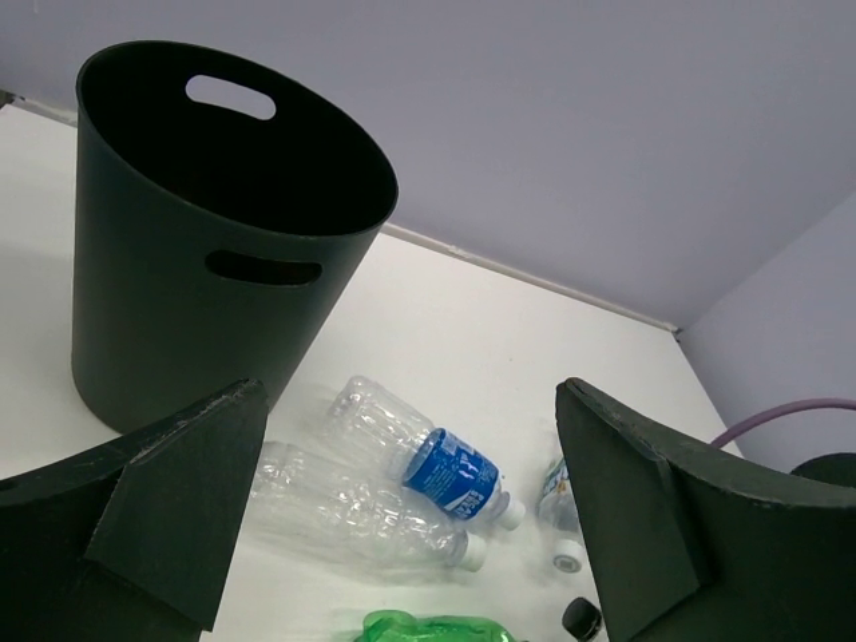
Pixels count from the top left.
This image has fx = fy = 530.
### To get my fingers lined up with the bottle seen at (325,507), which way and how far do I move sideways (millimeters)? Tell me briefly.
80 mm left, approximately.

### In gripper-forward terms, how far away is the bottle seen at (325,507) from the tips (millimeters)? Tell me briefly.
Close to 72 mm.

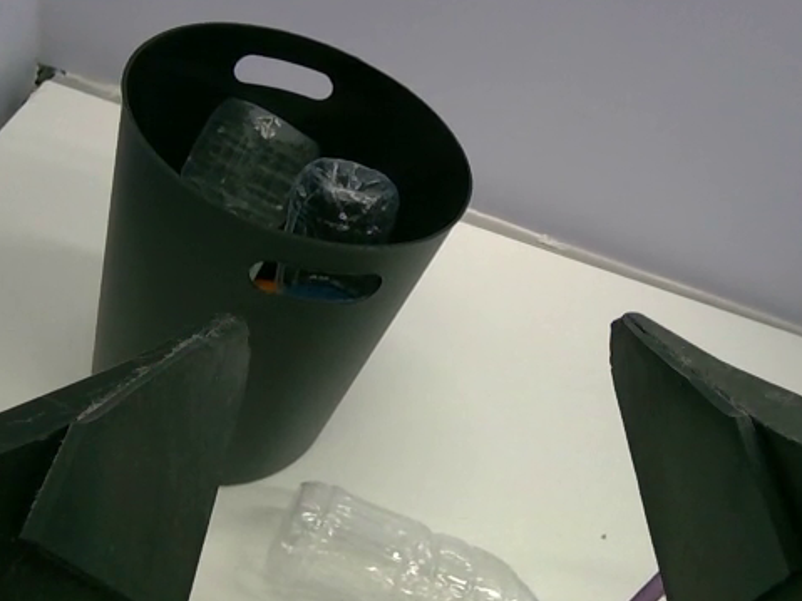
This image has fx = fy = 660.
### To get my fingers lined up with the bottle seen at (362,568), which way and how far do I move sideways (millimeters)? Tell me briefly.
56 mm left, approximately.

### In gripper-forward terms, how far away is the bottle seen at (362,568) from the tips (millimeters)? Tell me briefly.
Close to 29 mm.

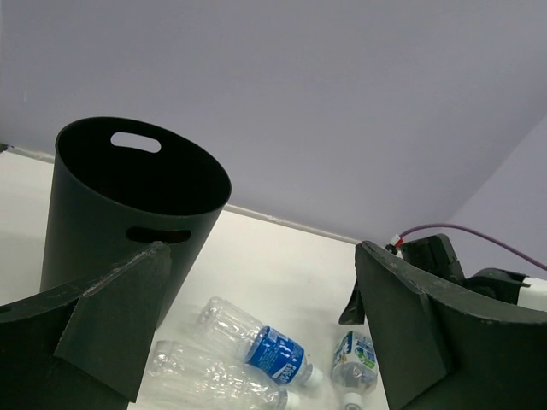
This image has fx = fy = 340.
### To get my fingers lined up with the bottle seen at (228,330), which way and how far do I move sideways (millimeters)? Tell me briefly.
67 mm left, approximately.

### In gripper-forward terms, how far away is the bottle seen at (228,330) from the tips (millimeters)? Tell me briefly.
Close to 97 mm.

